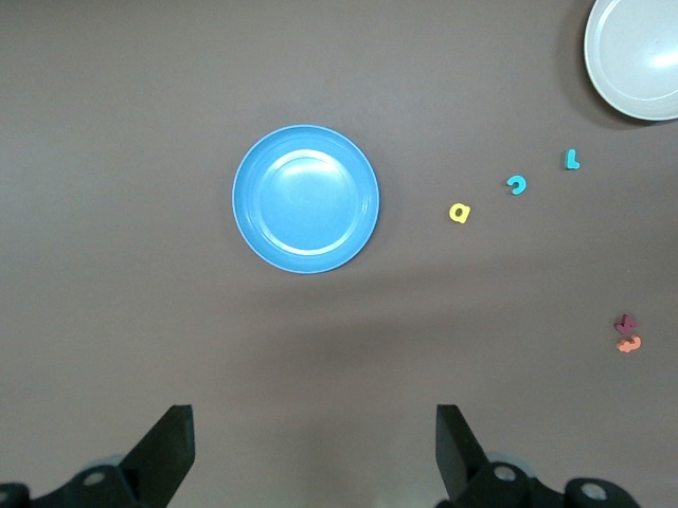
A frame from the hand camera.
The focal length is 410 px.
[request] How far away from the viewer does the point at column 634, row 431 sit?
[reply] Roughly 61.6 centimeters.
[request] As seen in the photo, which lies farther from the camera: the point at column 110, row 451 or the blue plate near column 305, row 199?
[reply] The point at column 110, row 451.
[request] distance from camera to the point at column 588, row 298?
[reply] Roughly 58.2 centimeters.
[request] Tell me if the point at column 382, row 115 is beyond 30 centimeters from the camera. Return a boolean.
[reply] True
